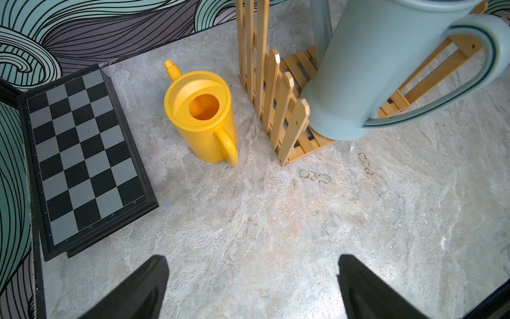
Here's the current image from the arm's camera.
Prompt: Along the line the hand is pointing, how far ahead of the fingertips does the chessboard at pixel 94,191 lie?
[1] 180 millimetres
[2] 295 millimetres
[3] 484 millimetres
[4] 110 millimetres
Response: 1

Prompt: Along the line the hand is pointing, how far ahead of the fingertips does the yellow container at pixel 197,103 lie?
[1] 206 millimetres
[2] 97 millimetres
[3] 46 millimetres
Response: 1

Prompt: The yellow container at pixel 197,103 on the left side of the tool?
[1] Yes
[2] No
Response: 1

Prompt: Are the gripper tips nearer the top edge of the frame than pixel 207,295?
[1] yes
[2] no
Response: 1

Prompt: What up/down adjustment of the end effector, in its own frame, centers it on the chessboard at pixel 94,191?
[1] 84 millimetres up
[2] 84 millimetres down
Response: 2

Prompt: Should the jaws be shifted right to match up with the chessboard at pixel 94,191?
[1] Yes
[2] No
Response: 2

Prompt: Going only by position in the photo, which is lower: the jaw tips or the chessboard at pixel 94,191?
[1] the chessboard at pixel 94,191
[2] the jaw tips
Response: 2

